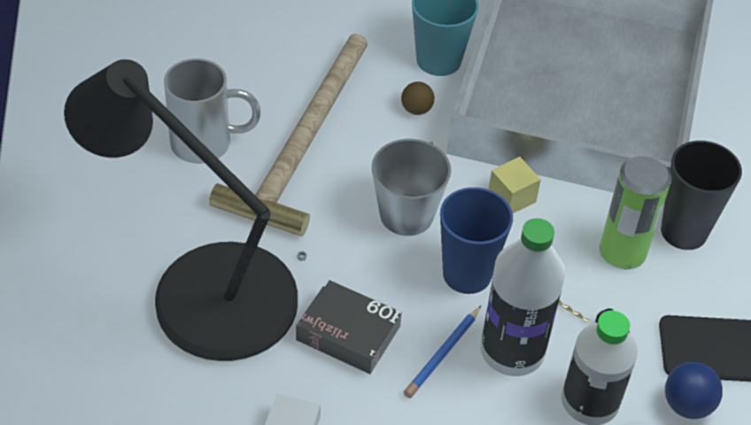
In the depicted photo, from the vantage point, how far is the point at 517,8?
69.26 inches

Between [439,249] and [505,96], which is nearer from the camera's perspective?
[439,249]

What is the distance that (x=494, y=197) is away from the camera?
1.429 m

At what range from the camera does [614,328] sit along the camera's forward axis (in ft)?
4.216

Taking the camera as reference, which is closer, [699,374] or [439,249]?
[699,374]

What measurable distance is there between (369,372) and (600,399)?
0.233 metres

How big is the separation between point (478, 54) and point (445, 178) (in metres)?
0.212

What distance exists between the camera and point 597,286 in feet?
4.869

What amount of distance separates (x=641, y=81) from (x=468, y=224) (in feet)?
1.183

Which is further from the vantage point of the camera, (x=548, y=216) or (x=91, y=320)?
(x=548, y=216)

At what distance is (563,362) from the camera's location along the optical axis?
1.419 metres

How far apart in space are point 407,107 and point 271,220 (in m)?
0.232

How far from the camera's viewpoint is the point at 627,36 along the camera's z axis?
5.691 feet

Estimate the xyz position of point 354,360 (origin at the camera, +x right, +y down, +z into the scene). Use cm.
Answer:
(-2.1, 15.0, 139.4)

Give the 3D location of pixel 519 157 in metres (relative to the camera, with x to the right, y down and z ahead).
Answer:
(0.162, -0.062, 1.546)

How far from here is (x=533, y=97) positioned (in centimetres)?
165.8

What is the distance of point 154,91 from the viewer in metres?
1.641
